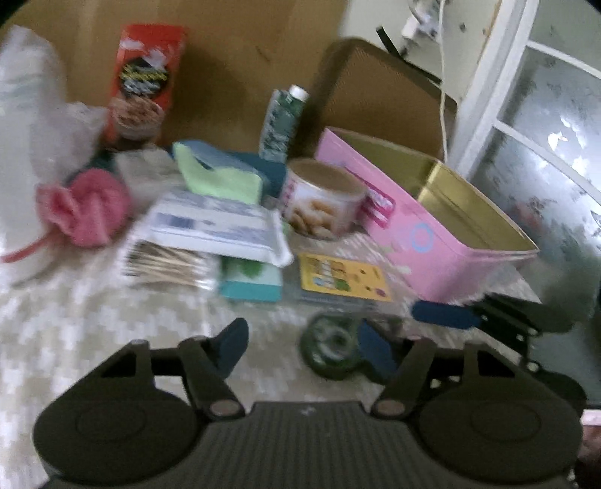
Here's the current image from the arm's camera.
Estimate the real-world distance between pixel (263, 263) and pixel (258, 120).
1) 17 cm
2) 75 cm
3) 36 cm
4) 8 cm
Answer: 3)
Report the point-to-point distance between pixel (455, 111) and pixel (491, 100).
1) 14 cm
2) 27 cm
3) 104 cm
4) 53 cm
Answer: 1)
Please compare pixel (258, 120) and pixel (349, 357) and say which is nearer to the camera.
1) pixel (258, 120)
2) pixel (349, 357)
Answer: 2)
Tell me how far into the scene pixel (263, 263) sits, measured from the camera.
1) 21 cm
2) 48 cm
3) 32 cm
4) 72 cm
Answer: 1)
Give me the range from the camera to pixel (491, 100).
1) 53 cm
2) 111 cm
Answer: 1)
